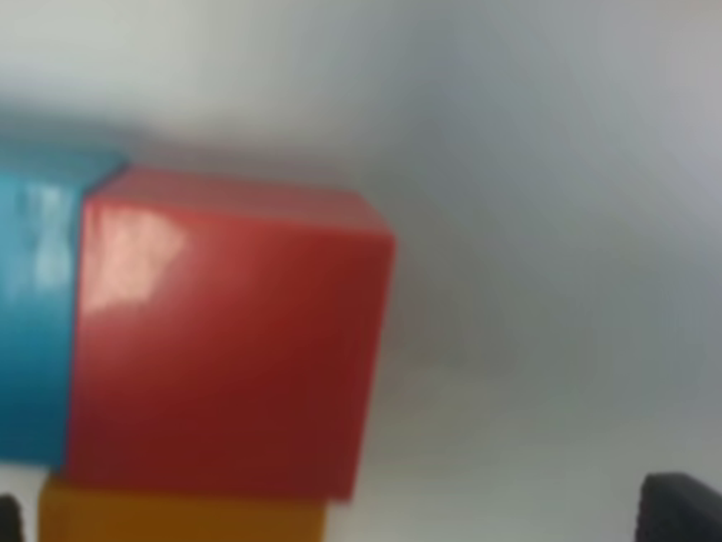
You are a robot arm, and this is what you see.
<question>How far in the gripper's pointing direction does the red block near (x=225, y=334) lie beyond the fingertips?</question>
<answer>around 8 mm</answer>
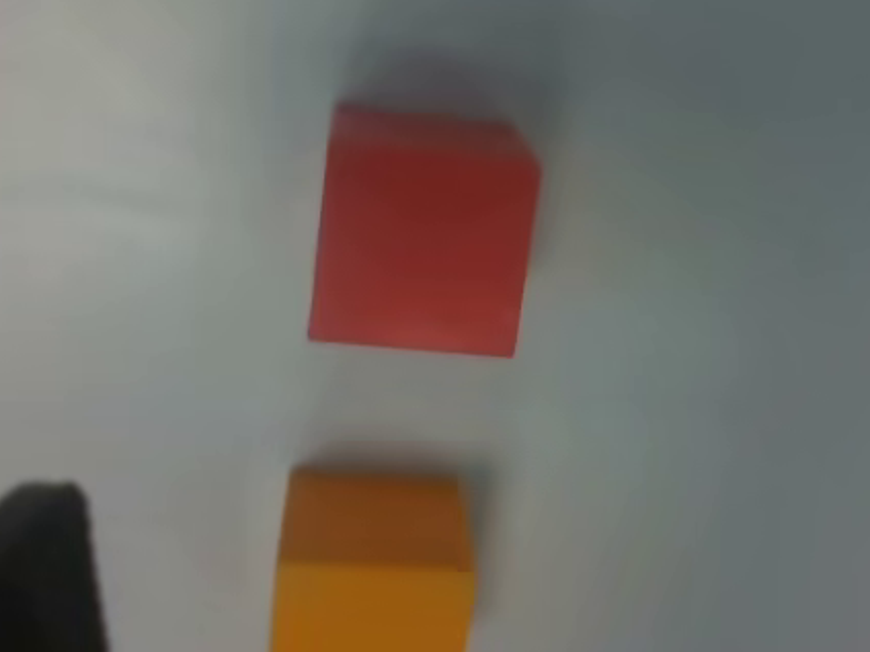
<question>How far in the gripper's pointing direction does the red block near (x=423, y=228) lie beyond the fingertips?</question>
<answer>around 118 mm</answer>
